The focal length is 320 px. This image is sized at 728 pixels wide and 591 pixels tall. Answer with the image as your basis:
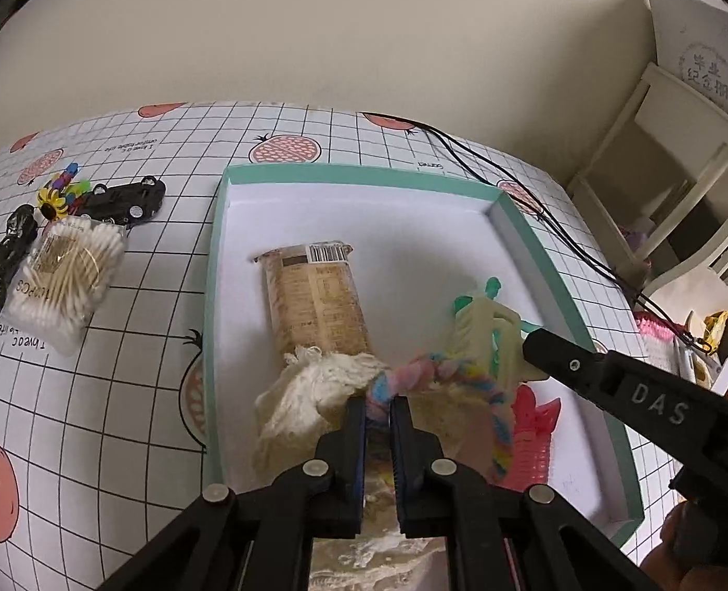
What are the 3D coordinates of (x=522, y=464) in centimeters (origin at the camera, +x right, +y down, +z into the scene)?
(7.6, 8.0, 12.4)

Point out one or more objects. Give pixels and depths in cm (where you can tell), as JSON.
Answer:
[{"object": "pastel braided rope", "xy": [459, 379]}, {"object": "pink comb", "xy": [532, 436], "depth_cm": 13.2}, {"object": "brown snack packet", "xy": [316, 301], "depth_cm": 14.7}, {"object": "cream lace cloth", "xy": [303, 405]}, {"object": "plain cream wall", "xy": [324, 36]}]

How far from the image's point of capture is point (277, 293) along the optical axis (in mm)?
152

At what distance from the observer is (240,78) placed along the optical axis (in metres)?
0.312

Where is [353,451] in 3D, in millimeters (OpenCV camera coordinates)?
(-3, 43, 81)

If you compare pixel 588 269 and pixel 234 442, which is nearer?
pixel 234 442

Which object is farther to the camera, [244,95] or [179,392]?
[244,95]

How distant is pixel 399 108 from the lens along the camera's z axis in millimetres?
378

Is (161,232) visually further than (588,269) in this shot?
No

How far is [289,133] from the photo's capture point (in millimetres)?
285

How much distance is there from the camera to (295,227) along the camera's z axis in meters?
0.205

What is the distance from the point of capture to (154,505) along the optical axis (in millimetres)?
98

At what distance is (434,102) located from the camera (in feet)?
1.220

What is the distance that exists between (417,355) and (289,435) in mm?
95

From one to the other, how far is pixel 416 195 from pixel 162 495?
0.842 feet

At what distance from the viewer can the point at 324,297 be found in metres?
0.149

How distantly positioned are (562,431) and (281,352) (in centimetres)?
17.9

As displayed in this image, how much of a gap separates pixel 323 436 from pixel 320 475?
2.0 centimetres
